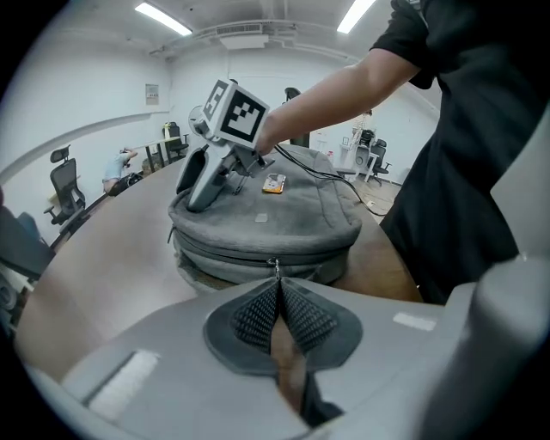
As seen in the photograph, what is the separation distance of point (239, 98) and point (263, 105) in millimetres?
37

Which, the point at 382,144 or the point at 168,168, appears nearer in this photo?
the point at 168,168

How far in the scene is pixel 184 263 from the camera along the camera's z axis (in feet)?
0.507

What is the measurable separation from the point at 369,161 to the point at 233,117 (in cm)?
385.7

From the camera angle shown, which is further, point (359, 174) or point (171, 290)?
point (359, 174)

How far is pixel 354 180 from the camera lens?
2.808 meters

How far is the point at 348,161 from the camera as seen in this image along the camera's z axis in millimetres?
2460

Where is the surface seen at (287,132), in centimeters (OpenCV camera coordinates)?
(1.9, -15.2, 21.4)

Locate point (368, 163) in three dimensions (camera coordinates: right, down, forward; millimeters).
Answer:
(2388, -1367, 2858)

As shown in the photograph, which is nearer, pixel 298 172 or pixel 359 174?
pixel 298 172

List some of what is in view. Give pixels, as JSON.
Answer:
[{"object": "wall notice", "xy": [152, 94]}]

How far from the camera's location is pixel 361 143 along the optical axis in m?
2.090

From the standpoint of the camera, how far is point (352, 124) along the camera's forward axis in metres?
2.518

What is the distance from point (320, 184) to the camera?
284mm

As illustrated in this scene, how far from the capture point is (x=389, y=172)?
3097 mm

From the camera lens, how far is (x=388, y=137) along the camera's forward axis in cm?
257.2

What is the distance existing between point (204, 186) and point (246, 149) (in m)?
0.080

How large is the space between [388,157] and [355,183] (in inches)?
65.76
